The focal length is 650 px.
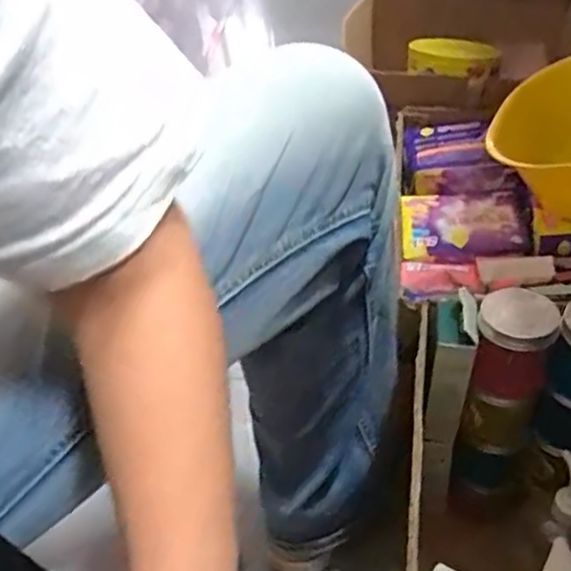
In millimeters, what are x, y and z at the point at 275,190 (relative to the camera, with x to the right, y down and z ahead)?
(-2, -58, 423)

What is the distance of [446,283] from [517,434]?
7.88 inches

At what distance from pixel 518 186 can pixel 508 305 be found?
0.28 m

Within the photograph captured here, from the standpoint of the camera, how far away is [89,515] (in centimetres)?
63.3

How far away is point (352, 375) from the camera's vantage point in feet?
1.70

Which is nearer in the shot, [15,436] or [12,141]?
[12,141]

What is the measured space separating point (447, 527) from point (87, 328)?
0.45 m

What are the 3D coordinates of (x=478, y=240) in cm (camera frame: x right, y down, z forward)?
(22.5, -5.2, 72.3)

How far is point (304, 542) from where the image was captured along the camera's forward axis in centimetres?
62.2

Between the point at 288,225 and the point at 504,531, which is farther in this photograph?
the point at 504,531

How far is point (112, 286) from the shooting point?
309 millimetres

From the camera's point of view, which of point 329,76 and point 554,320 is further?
point 554,320

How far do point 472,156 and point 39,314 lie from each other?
560mm

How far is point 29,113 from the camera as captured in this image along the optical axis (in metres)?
0.24

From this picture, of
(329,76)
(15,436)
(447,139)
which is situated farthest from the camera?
(447,139)

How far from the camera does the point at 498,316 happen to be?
51.4 centimetres

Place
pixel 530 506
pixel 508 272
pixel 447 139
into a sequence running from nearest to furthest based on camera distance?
1. pixel 530 506
2. pixel 508 272
3. pixel 447 139

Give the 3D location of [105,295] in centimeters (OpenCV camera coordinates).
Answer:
(-7.7, 0.6, 31.1)

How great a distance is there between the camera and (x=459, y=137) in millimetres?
817

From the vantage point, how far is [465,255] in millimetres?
712

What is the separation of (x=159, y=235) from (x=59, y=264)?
0.04 metres

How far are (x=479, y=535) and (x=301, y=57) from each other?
0.47 m

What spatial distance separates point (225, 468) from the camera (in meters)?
0.33
